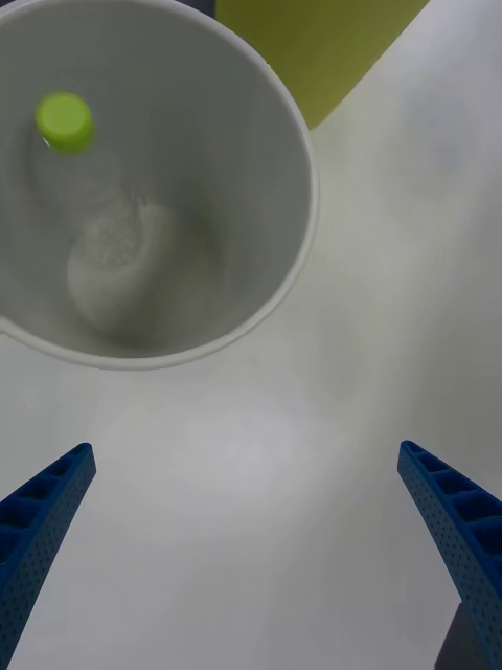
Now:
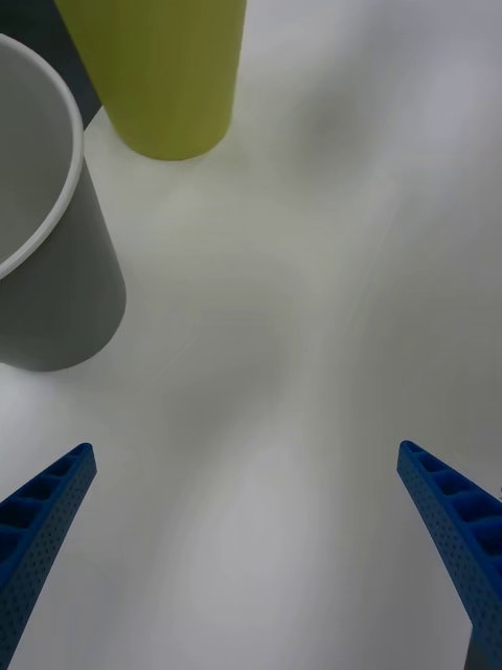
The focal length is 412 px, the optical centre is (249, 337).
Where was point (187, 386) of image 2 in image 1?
[268, 379]
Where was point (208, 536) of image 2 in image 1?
[275, 515]
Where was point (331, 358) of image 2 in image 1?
[394, 369]
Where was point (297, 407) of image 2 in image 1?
[361, 410]
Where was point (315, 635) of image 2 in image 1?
[350, 598]
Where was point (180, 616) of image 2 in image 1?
[245, 578]
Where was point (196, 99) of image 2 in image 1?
[331, 90]
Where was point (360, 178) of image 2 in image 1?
[445, 193]
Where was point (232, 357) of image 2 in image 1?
[311, 356]
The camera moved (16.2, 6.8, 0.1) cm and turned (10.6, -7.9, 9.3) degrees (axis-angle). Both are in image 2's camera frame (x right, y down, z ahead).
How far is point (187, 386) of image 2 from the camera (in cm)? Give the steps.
Match in image 1: (268, 379)
Lens distortion: small
Without the rotation = (268, 379) rotated by (-10.6, 7.9, -9.3) degrees = (341, 451)
Disparity in x = 341 - 187 = 154 px
Pixels from centre = 341 - 249 = 92 px
Depth = (focal length * move right - pixels from centre * move ahead) / disparity = (412 * 16.2 - 92 * 0.1) / 154 = (6674.4 - 9.2) / 154 = 6665.2 / 154 = 43.3 cm
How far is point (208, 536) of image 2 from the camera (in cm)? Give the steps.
Match in image 1: (275, 515)
Lens distortion: small
Without the rotation = (275, 515) rotated by (-10.6, 7.9, -9.3) degrees = (378, 608)
Disparity in x = 378 - 208 = 170 px
Pixels from centre = 378 - 249 = 129 px
Depth = (focal length * move right - pixels from centre * move ahead) / disparity = (412 * 16.2 - 129 * 0.1) / 170 = (6674.4 - 12.9) / 170 = 6661.5 / 170 = 39.2 cm
